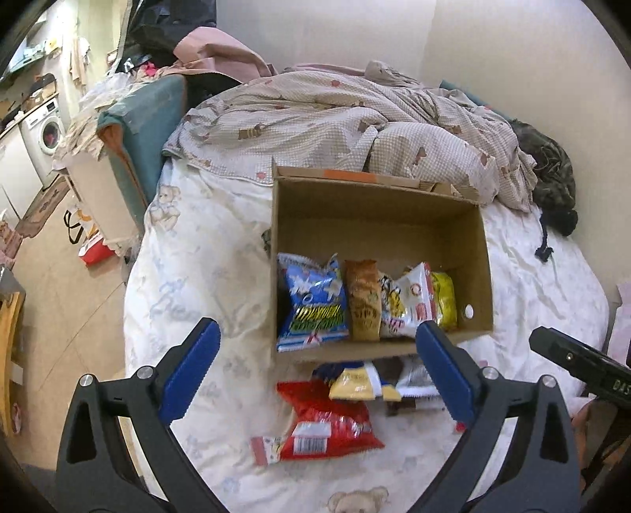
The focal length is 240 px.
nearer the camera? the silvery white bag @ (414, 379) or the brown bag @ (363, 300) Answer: The silvery white bag
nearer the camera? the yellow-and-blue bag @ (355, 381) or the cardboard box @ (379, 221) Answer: The yellow-and-blue bag
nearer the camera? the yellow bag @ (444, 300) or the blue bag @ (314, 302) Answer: The blue bag
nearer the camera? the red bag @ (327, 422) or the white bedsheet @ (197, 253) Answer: The red bag
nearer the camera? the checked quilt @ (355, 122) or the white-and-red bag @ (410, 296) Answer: The white-and-red bag
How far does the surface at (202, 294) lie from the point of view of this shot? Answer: Approximately 31.6 cm
